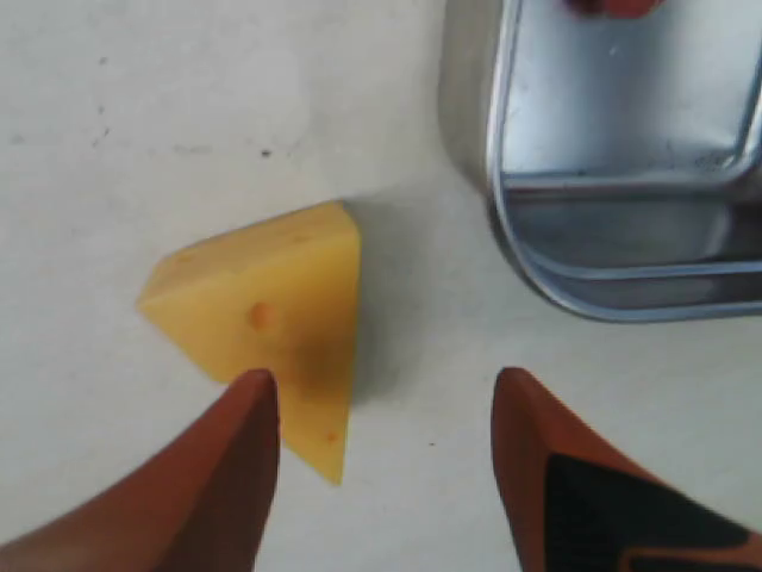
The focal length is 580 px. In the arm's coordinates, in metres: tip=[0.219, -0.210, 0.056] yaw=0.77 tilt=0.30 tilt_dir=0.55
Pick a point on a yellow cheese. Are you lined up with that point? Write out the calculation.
Yellow cheese: pixel (268, 315)
Spot straight below the gripper: (356, 350)
Offset right in the image ≈ -0.021 m
Offset up in the image ≈ 0.013 m
Image right, in the arm's axes = (cos(yaw), sin(yaw)) = (cos(0.77), sin(0.77)) = (0.718, 0.696)
Image up, in the arm's axes = (-sin(yaw), cos(yaw)) = (-0.696, 0.718)
Move = offset right × image right + offset up × image up = -0.021 × (0.718, 0.696) + 0.013 × (-0.696, 0.718) = (-0.024, -0.005) m
Goal = tip + move = (0.219, -0.210) + (-0.024, -0.005) = (0.195, -0.215) m
Distance to move = √((-0.024)² + (-0.005)²) = 0.025 m
Lined up (within 0.02 m)? 0.025 ≥ 0.02, so no
